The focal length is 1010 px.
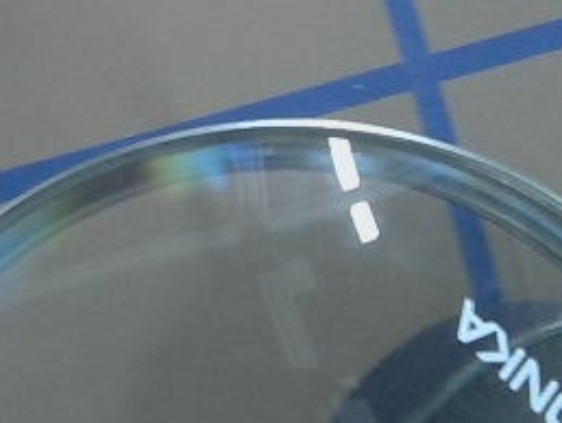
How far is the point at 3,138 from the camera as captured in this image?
32.6 cm

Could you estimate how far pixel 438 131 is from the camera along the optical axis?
344mm

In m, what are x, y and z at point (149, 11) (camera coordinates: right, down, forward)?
(-0.044, -0.066, 0.332)

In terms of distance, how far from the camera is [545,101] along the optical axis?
0.35 meters

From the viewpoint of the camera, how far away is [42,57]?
327 mm

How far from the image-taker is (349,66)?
0.34 metres

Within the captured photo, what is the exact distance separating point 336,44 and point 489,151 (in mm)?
63

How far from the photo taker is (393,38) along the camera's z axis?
1.120 ft

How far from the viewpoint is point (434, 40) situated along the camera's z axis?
34.3 cm

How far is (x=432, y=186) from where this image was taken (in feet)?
0.71

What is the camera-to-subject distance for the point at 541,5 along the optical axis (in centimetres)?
34.8

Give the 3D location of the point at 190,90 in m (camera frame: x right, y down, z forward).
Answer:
(-0.030, -0.040, 0.333)

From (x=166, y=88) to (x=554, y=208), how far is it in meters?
0.16

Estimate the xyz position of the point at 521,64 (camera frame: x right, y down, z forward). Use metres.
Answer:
(0.082, -0.050, 0.347)

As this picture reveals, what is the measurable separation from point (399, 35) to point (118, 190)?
0.516 feet
